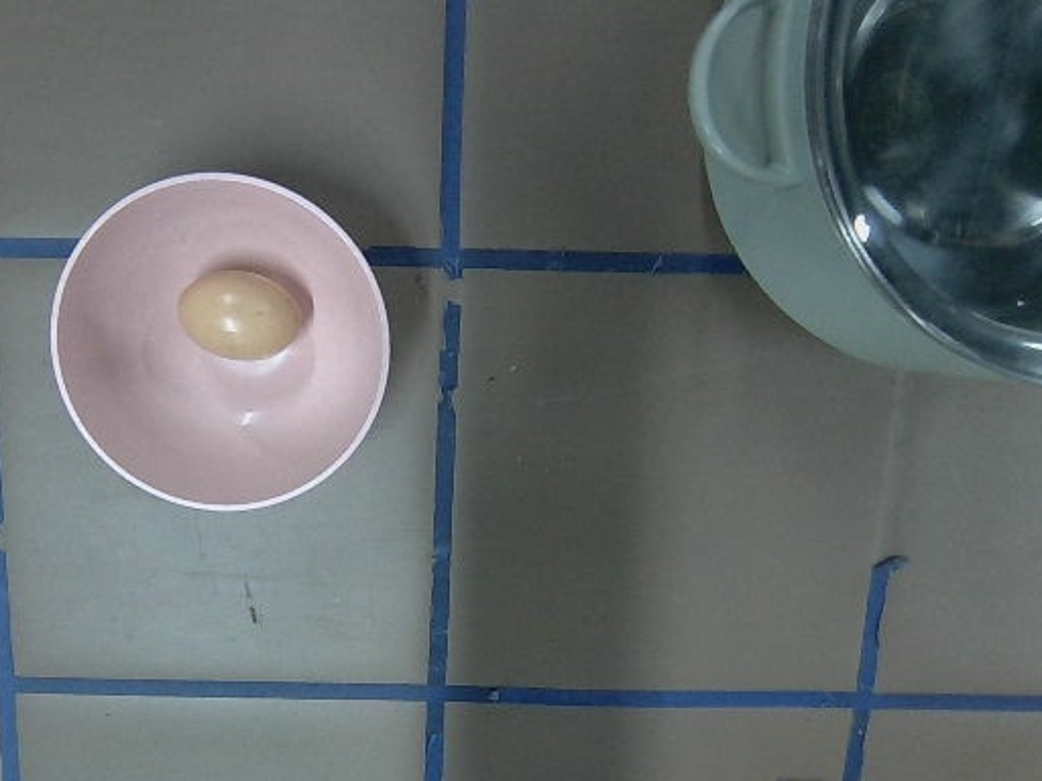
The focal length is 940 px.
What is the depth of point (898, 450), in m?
0.498
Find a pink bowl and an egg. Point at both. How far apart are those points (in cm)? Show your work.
Pink bowl: pixel (202, 430), depth ~ 47.9 cm
Egg: pixel (239, 314), depth ~ 44.7 cm
Difference across the image ~ 5.9 cm
Depth difference = 47.9 - 44.7 = 3.2 cm
Total distance = sqrt(difference across the image**2 + depth difference**2) = sqrt(5.9**2 + 3.2**2) = 6.7 cm
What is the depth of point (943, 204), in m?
0.422
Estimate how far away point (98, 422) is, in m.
0.436
